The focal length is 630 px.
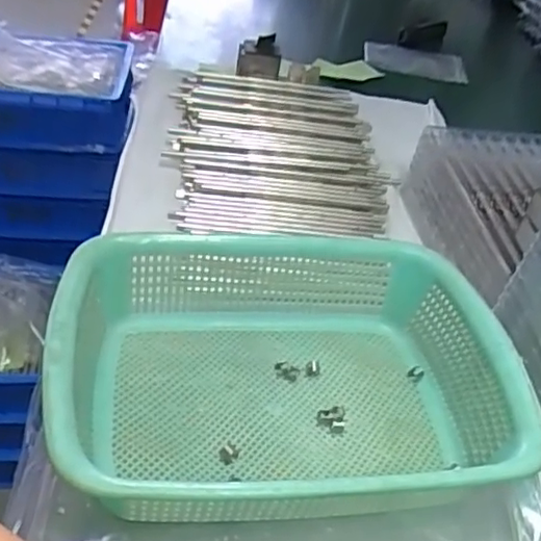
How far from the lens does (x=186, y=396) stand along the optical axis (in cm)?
45.4

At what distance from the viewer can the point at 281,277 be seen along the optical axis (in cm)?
50.7

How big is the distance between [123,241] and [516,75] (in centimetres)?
97.3

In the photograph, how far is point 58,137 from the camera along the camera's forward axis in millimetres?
1175

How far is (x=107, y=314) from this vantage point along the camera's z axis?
1.543 feet

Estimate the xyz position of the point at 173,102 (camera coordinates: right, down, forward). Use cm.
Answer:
(-13.3, -22.8, 87.0)

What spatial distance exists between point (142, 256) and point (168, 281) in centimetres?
3.2

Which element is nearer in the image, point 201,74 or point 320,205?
point 320,205

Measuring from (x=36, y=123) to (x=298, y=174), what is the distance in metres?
0.649

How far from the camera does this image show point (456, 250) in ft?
1.942

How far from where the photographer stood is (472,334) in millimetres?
456

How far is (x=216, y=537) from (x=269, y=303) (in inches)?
8.10

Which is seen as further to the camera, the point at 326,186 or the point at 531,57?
the point at 531,57

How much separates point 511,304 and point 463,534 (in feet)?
0.569

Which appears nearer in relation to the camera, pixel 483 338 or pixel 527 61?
pixel 483 338

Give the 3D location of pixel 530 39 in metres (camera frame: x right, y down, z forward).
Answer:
(0.495, -0.441, 1.240)

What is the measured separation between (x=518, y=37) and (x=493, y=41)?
7.7 cm

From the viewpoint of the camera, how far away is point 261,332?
1.676ft

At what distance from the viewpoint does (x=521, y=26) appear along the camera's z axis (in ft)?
4.197

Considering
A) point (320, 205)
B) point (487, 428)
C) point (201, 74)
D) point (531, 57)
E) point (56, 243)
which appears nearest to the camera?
point (487, 428)

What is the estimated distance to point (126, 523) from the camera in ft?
1.198

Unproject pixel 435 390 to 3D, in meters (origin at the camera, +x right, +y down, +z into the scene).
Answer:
(0.126, 0.092, 0.482)

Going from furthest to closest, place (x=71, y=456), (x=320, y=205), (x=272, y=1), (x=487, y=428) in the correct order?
1. (x=272, y=1)
2. (x=320, y=205)
3. (x=487, y=428)
4. (x=71, y=456)
